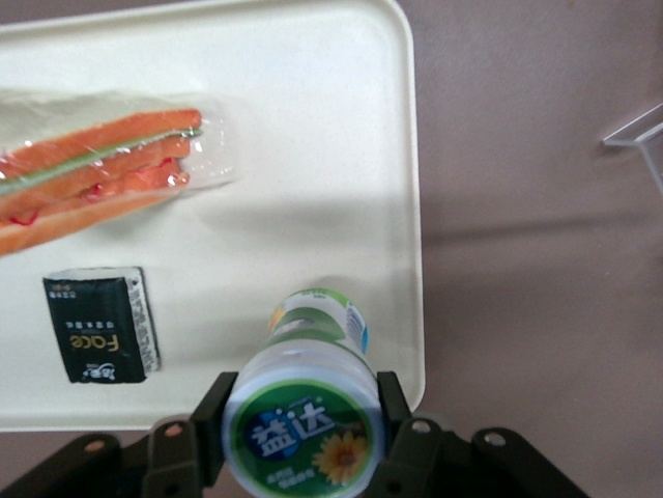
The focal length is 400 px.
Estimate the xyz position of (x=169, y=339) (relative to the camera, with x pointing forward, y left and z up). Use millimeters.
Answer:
(277, 116, -63)

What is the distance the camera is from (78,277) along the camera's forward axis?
248 mm

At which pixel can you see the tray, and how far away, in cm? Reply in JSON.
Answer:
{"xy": [312, 126], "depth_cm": 23.3}

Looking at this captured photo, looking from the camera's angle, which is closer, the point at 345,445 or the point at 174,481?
the point at 174,481

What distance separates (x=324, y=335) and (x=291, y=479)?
4.8 cm

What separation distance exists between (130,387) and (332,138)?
0.230 m

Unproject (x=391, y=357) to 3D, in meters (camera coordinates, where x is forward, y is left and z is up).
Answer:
(0.266, -0.037, -0.072)

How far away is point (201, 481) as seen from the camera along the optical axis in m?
0.101

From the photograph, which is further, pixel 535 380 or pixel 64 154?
pixel 535 380

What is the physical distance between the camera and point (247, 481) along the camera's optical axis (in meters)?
0.129

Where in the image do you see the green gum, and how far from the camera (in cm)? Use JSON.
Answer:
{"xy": [303, 416], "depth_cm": 12.4}

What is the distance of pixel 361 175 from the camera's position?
0.782ft

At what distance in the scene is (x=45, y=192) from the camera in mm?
166

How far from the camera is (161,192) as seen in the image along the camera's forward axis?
222mm

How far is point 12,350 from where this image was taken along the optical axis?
290 millimetres

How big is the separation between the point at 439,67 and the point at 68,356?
29.0 centimetres

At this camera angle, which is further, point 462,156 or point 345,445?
point 462,156

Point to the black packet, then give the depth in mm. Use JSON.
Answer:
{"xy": [99, 324], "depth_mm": 247}

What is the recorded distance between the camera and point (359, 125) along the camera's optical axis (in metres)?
0.231

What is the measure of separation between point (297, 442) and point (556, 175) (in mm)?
204
